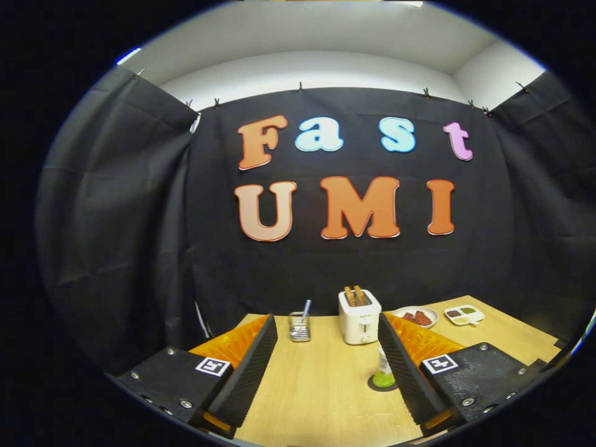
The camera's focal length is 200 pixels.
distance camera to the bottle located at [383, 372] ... 29.7cm
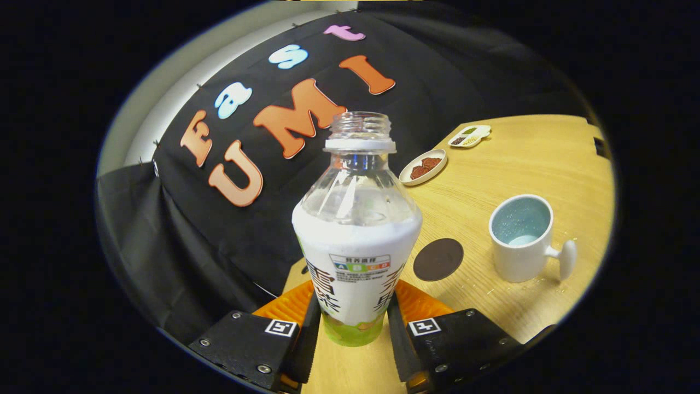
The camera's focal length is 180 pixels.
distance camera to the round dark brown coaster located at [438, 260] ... 27.8cm
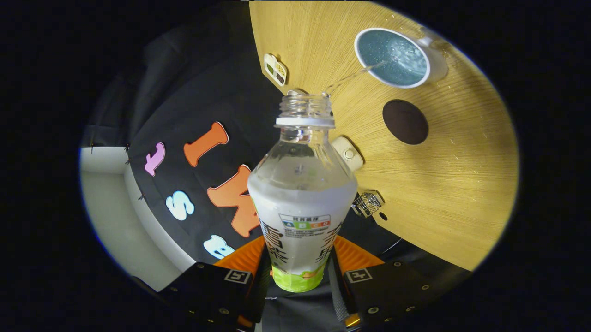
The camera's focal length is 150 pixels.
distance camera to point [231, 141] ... 69.2cm
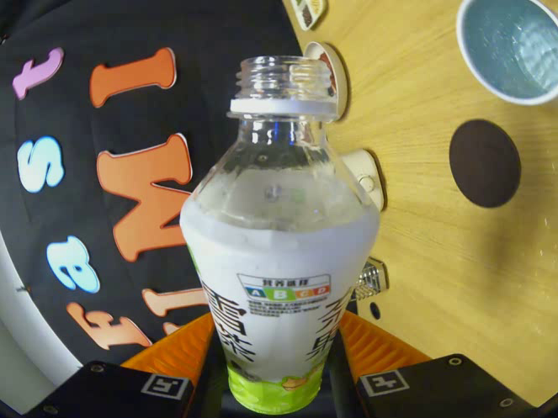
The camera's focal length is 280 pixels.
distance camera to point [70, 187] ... 67.7cm
